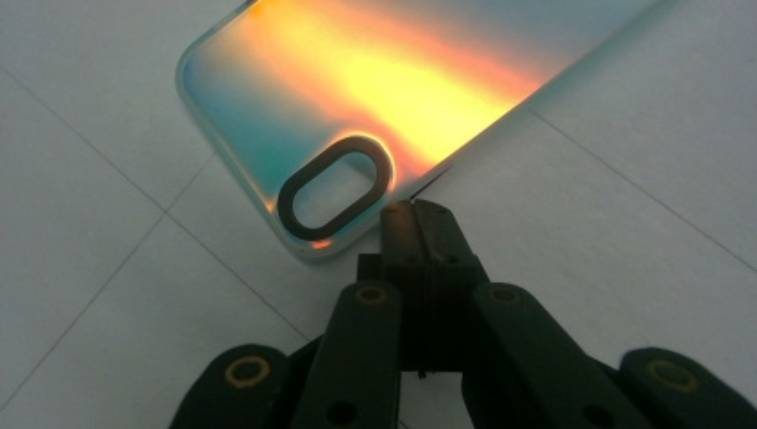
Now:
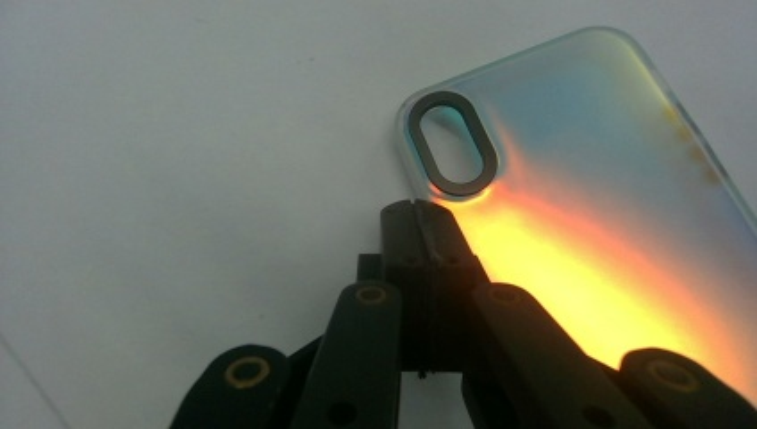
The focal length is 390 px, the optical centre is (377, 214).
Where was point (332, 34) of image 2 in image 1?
out of view
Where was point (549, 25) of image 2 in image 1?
out of view
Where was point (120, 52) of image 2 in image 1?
out of view
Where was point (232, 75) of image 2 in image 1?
out of view
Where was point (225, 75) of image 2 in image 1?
out of view
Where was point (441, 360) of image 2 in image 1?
on the gripper
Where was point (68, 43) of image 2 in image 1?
out of view
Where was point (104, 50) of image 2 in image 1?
out of view
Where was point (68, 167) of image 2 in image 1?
out of view
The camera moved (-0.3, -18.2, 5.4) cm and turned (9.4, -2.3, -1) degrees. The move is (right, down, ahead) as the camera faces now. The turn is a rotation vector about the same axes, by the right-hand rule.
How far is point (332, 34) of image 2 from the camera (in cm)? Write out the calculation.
In image 1: out of view, so can't triangulate
Depth by eye ≈ 13.6 cm
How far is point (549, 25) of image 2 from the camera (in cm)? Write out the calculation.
In image 1: out of view, so can't triangulate
Depth by eye ≈ 12.7 cm
